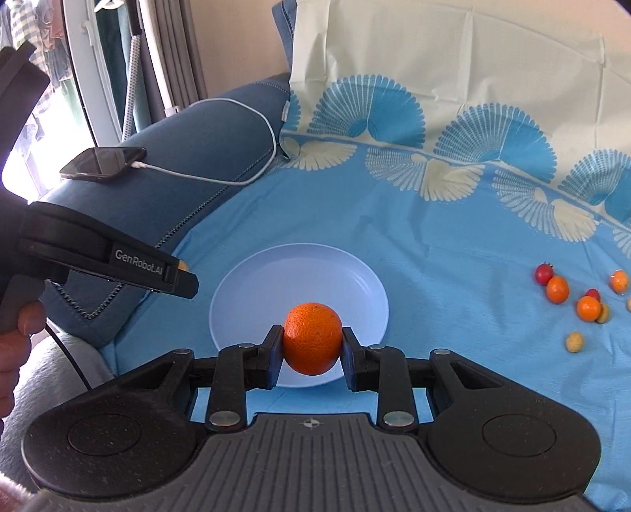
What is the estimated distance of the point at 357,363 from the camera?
3.80 inches

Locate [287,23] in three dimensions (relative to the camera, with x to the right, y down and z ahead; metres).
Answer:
(-0.063, -0.602, 0.552)

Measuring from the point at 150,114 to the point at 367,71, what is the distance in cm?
69.9

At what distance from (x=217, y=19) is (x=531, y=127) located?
0.999 meters

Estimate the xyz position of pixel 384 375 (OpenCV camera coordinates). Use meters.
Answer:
(0.020, 0.032, 0.078)

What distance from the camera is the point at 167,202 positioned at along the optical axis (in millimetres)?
391

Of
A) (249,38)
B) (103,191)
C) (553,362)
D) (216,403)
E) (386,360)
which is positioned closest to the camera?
(216,403)

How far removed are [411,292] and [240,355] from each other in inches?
11.92

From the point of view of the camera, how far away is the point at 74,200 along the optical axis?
0.288m

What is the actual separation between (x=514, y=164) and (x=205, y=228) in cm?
60.4

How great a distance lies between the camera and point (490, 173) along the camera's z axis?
0.493 m

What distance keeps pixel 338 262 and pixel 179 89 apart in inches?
34.50

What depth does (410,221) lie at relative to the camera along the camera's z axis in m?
0.448

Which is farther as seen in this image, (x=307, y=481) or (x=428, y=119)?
(x=428, y=119)

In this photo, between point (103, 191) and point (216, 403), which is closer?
point (216, 403)

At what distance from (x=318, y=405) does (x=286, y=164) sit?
0.505m

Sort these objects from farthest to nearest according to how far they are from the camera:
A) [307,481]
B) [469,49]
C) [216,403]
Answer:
1. [469,49]
2. [216,403]
3. [307,481]

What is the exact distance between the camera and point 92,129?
0.802 metres

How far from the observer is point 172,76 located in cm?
74.9

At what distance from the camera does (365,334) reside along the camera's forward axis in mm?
303

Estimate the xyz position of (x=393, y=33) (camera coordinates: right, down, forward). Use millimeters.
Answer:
(168, -483, 459)

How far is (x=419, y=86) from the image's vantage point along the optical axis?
50.7 centimetres

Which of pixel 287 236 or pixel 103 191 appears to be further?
pixel 287 236
